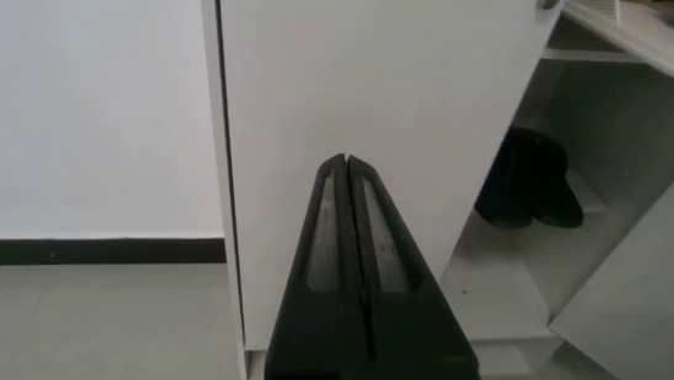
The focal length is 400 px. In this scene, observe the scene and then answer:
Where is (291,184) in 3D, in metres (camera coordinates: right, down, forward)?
(-0.017, -0.002, 0.145)

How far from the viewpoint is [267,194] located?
0.483ft

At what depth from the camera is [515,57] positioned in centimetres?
12.6

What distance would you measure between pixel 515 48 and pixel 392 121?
0.042 m

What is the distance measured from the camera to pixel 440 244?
18.2cm

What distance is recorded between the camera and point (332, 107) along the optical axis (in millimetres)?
126

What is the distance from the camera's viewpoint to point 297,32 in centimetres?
10.9

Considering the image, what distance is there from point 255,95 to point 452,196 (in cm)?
8.8

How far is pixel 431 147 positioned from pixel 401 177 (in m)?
0.016

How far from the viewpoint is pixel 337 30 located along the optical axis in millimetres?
110

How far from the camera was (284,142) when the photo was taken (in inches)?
5.21

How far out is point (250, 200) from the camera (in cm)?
14.9

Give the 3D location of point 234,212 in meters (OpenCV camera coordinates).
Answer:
(-0.040, 0.009, 0.155)

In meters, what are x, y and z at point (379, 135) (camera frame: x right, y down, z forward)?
(0.014, -0.018, 0.136)

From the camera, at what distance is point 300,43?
11.1cm

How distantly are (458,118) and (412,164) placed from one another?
0.074 feet

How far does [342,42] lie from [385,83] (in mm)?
19
